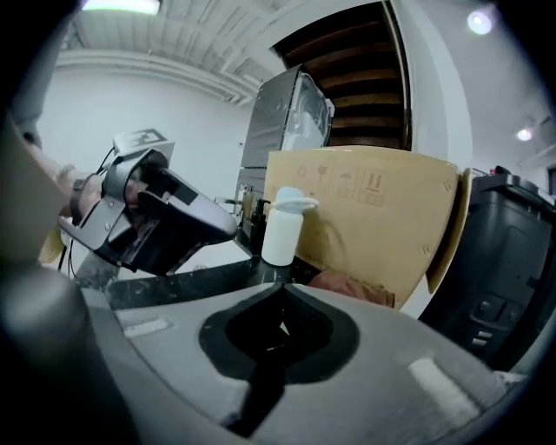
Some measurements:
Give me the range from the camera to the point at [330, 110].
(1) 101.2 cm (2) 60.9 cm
(1)
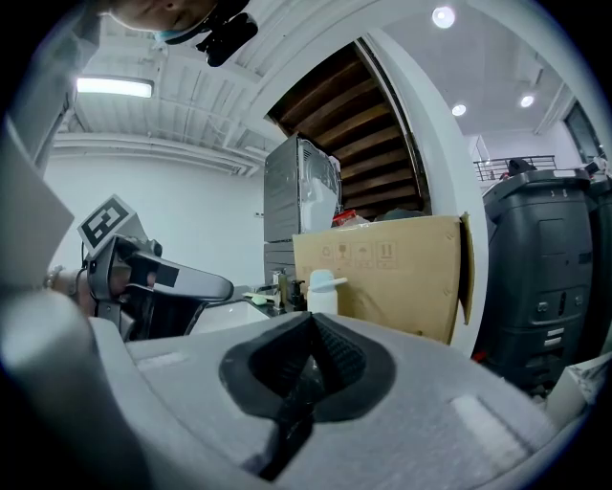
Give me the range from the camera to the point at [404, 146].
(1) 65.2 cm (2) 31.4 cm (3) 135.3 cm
(3)
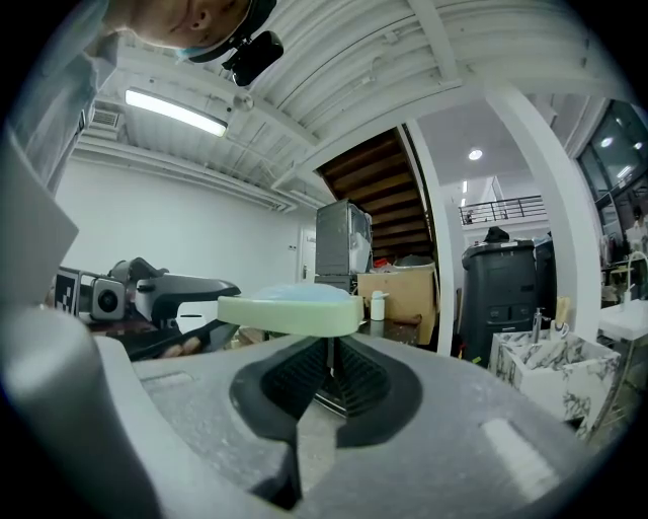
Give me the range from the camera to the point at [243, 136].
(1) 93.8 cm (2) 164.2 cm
(2)
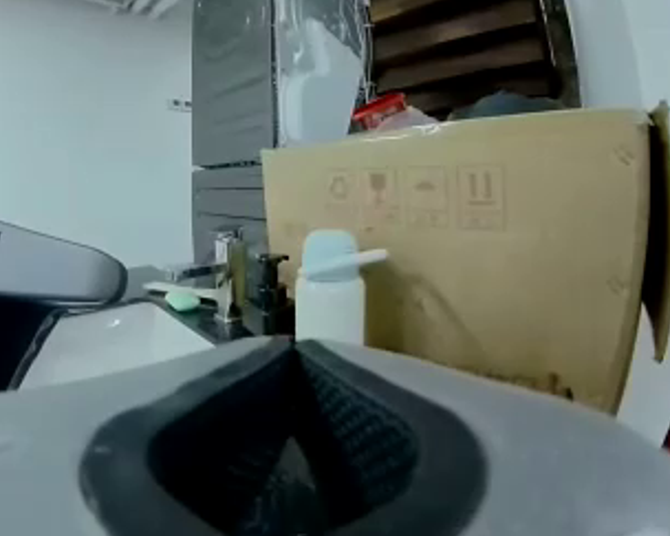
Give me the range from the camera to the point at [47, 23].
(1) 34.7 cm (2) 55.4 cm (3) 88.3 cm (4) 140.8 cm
(4)
